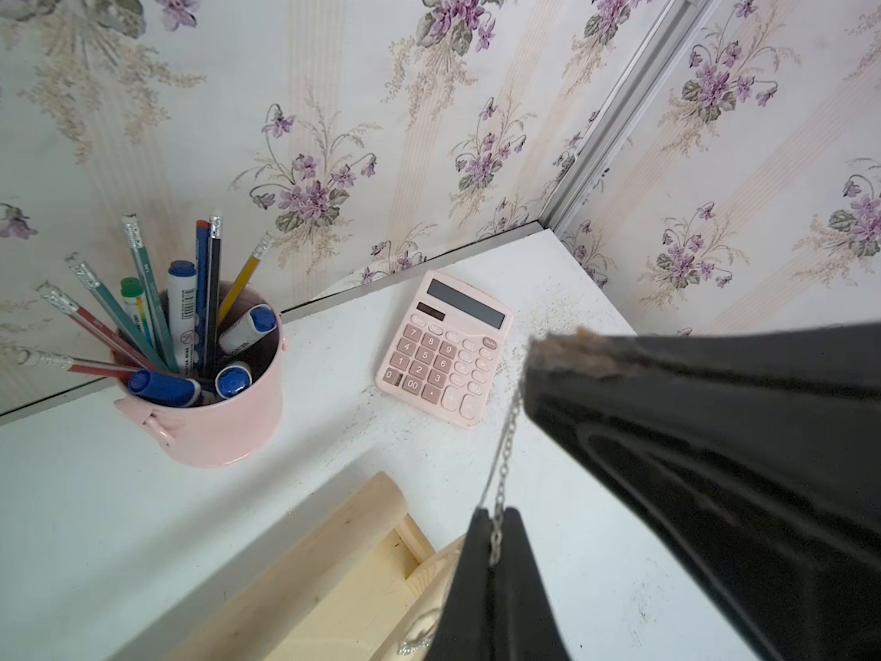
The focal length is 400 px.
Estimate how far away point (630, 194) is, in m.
0.629
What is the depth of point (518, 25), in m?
0.373
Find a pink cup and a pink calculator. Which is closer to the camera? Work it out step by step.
Pink cup: at (208, 436), depth: about 27.1 cm
Pink calculator: at (444, 352), depth: about 44.2 cm
Comparison: 27.1 < 44.2
Closer: pink cup
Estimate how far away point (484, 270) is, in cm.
56.9
